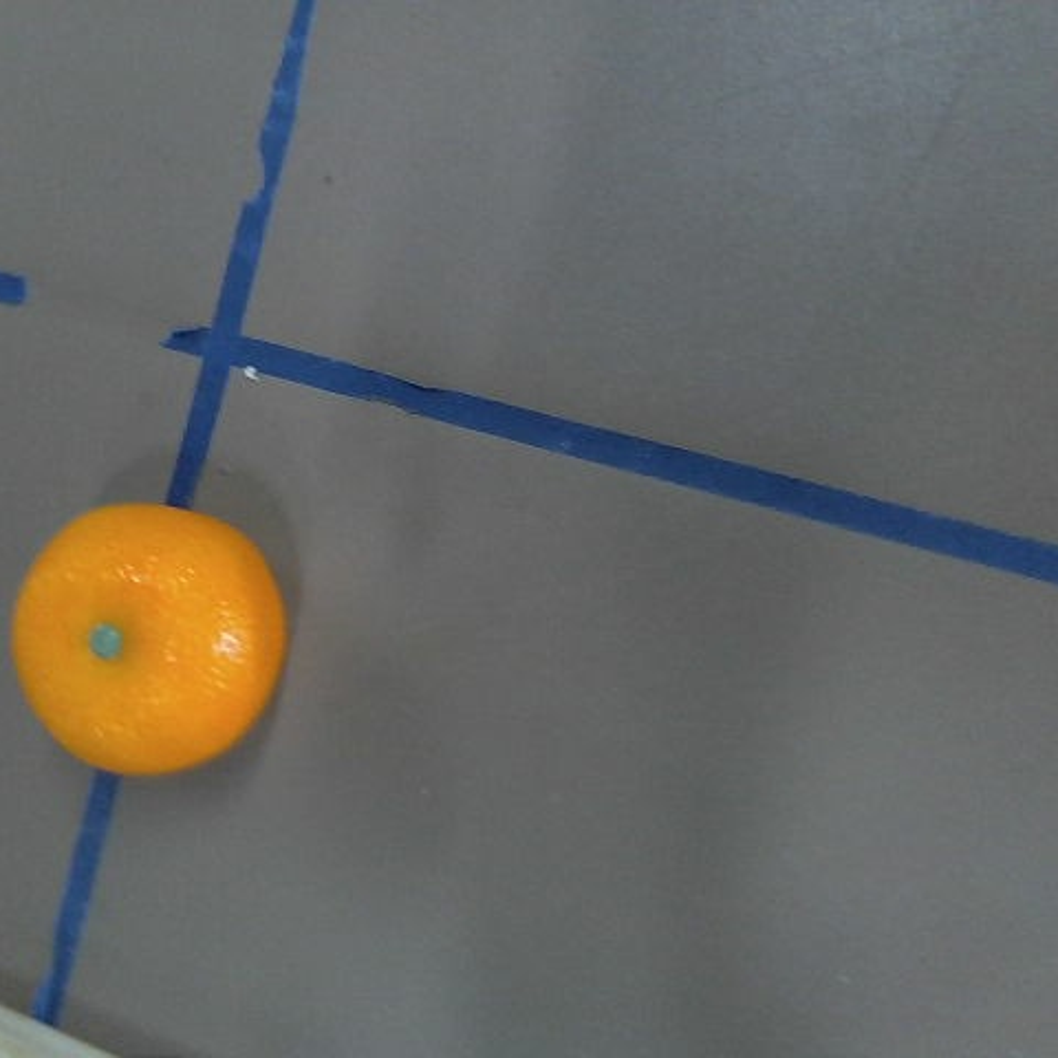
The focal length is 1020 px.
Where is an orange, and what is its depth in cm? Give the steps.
Location: (148, 611)
Opposite edges: (14, 639), (285, 639)
Size in pixels = 285 - 14 = 271 px
Actual size ~ 7.4 cm
Distance from the camera = focal length * actual size / size in pixels = 1020 * 7.4 / 271 = 27.9 cm
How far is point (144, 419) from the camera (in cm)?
32.7
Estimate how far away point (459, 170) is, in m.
0.304
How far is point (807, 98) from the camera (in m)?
0.282
